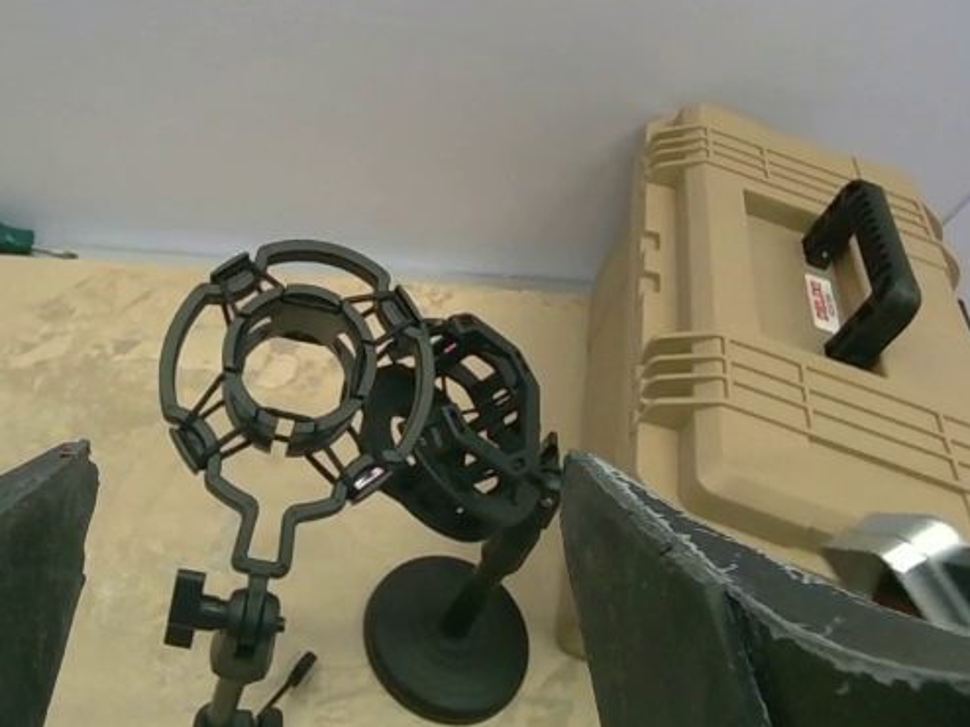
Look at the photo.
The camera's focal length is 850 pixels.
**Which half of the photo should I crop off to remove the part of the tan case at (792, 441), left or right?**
Right.

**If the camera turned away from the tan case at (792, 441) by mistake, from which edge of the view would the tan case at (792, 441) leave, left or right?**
Right.

